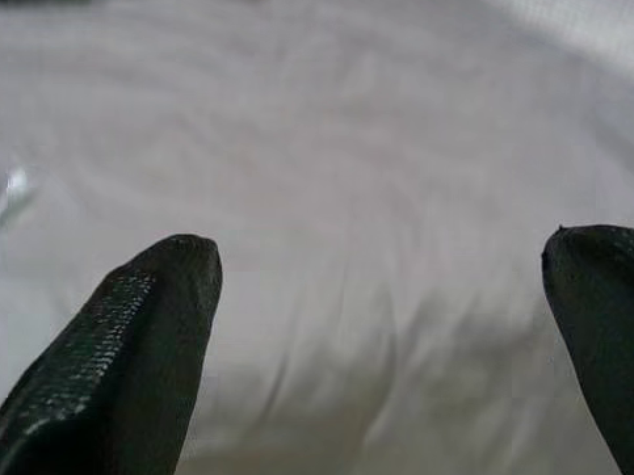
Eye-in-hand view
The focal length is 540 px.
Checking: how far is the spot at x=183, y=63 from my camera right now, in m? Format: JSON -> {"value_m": 0.818}
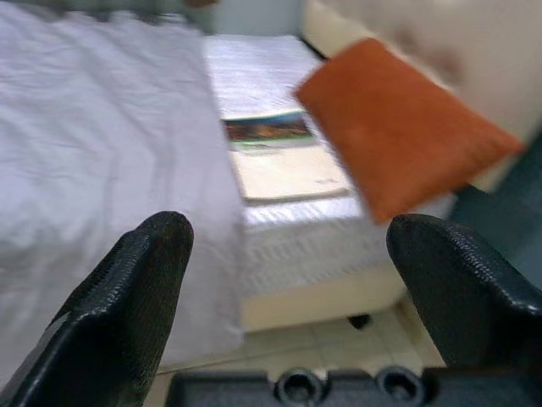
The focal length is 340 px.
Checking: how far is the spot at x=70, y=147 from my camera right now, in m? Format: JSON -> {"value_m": 0.567}
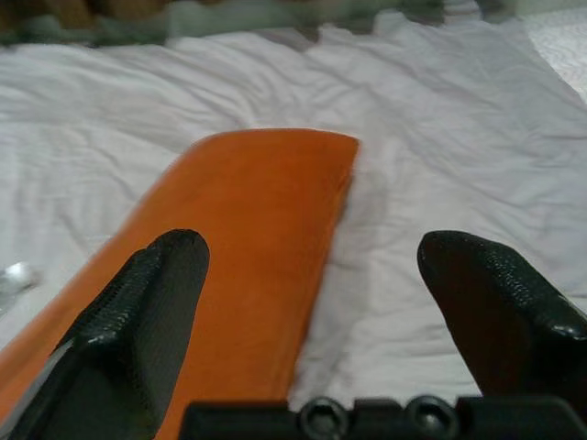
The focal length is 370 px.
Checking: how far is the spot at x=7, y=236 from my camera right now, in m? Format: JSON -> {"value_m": 0.472}
